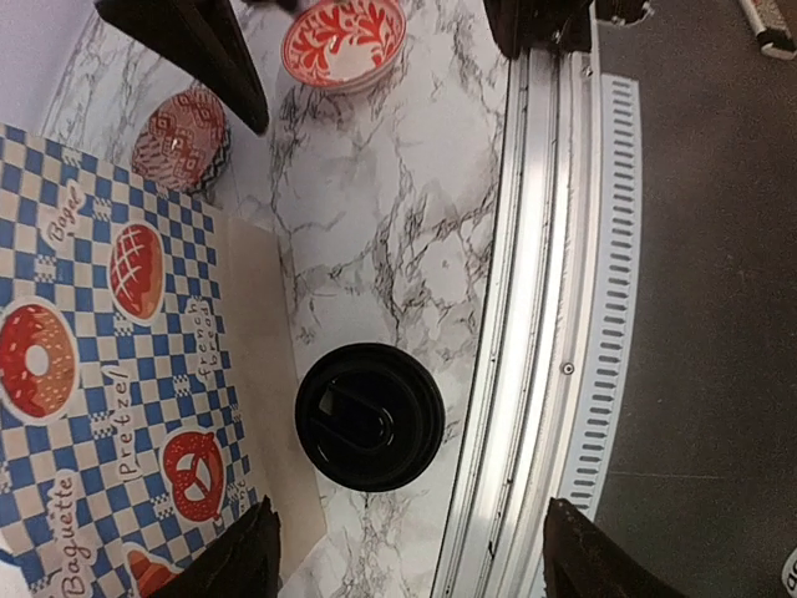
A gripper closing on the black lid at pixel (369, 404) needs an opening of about 3.3 inches.
